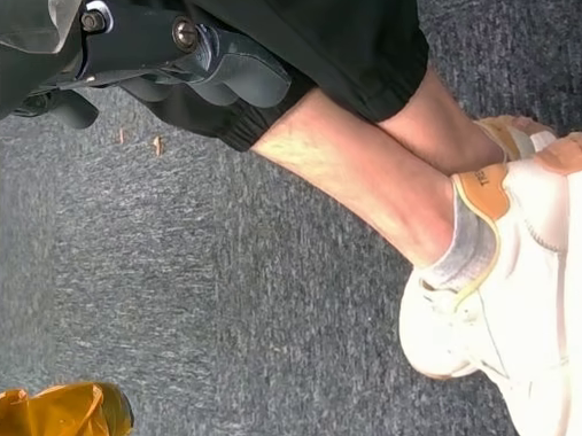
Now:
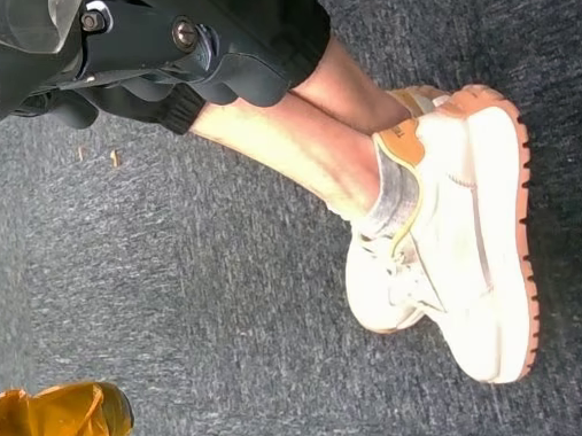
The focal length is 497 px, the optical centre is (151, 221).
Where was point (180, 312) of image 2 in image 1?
[211, 316]
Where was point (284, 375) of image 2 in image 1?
[316, 400]
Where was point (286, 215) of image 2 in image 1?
[339, 234]
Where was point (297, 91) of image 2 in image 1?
[381, 125]
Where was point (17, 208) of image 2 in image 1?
[50, 182]
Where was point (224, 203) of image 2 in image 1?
[272, 211]
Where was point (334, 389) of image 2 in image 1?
[370, 424]
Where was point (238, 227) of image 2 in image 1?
[284, 238]
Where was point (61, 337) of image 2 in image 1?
[83, 320]
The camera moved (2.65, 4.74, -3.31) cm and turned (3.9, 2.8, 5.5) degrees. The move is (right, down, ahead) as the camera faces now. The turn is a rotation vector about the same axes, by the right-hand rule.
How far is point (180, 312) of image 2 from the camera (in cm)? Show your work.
In image 1: (211, 316)
Lens distortion: small
With the camera's turn undone = (211, 316) rotated by (-3.9, -2.8, -5.5) degrees = (198, 346)
Disparity in y = 346 - 312 = 34 px
Pixels from centre = 346 - 221 = 125 px
Depth = (focal length * move down - pixels from centre * move ahead) / disparity = (497 * 4.74 - 125 * (-3.31)) / 34 = (2355.78 - (-413.75)) / 34 = 2769.53 / 34 = 81.5 cm
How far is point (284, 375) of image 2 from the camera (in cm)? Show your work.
In image 1: (316, 400)
Lens distortion: small
With the camera's turn undone = (316, 400) rotated by (-3.9, -2.8, -5.5) degrees = (311, 420)
Disparity in y = 420 - 375 = 45 px
Pixels from centre = 420 - 221 = 199 px
Depth = (focal length * move down - pixels from centre * move ahead) / disparity = (497 * 4.74 - 199 * (-3.31)) / 45 = (2355.78 - (-658.69)) / 45 = 3014.47 / 45 = 67.0 cm
